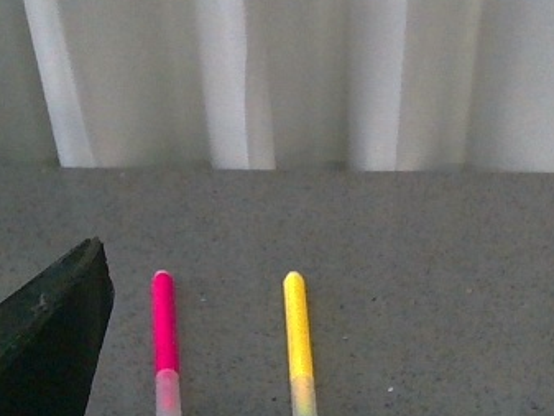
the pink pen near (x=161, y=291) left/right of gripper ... left
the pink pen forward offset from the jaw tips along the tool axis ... 0.277 m
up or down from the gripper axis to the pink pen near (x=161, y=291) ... down
